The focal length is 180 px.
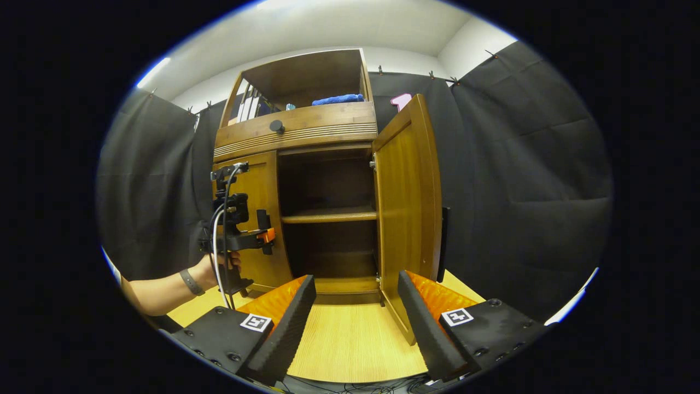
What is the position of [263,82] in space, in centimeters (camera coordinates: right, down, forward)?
(-48.8, -75.5, 66.8)

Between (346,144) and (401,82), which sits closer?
(346,144)

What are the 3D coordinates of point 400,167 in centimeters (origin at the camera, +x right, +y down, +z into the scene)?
(8.8, -7.0, 30.0)

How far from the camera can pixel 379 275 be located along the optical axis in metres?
0.51

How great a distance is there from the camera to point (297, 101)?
34.65 inches

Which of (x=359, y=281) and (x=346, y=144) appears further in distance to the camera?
(x=359, y=281)

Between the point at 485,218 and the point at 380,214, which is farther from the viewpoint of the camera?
the point at 485,218

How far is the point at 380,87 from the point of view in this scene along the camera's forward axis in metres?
0.92

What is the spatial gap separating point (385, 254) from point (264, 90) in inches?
44.89

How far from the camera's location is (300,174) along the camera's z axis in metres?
0.88

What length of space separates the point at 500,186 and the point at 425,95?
827 mm

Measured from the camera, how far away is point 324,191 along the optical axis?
896 mm

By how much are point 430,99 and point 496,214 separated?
941mm

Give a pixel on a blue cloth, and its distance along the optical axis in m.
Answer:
[338, 100], 0.506 m

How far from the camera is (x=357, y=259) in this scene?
0.82 metres

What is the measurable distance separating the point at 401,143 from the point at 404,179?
0.234 ft

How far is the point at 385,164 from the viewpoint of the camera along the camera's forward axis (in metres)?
0.40

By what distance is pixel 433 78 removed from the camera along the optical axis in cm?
91.1
